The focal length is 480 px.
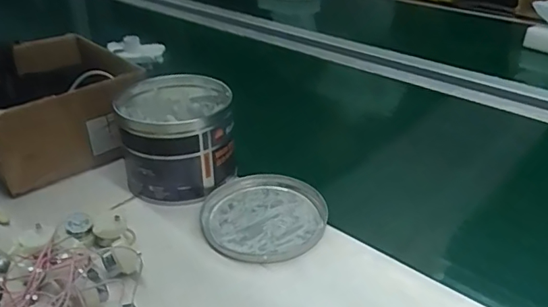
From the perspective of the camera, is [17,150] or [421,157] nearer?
[17,150]

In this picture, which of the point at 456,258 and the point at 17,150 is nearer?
the point at 456,258

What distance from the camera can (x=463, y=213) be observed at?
1.704 ft

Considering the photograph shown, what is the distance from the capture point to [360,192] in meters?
0.56

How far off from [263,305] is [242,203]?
14.4 cm

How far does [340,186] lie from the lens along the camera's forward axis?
559mm

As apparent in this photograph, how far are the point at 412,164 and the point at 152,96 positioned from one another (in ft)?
1.08

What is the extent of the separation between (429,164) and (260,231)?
23.6cm

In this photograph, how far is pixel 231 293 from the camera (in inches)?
17.03

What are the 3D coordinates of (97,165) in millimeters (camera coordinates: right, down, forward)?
(-215, 14, 591)

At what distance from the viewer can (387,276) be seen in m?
0.43

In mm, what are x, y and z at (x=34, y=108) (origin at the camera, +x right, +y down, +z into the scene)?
(-251, -48, 508)

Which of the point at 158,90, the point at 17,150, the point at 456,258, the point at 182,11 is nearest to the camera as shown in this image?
the point at 456,258

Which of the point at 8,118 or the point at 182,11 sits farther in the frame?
the point at 182,11

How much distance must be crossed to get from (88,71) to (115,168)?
0.448ft

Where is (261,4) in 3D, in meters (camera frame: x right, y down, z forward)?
(-0.038, -0.458, 1.484)

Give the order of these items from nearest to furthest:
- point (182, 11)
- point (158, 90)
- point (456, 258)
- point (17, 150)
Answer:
point (456, 258)
point (17, 150)
point (158, 90)
point (182, 11)

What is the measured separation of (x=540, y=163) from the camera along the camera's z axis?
641 millimetres

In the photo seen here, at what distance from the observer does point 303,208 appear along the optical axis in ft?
1.72

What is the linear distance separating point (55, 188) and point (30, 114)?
0.10m

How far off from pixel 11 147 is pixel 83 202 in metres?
0.10

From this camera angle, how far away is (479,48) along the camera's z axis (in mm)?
1257

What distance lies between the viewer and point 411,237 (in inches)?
19.71
